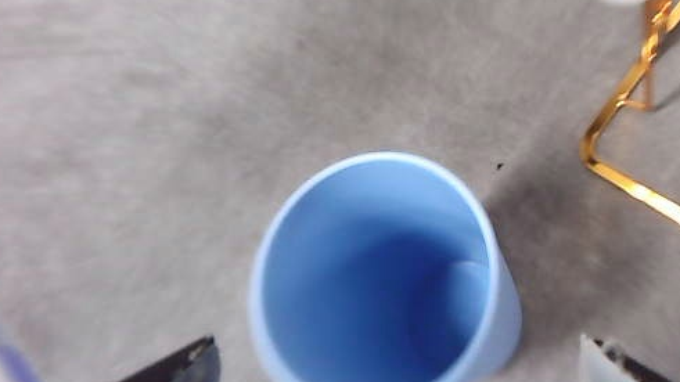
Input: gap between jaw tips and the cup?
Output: 14.4 centimetres
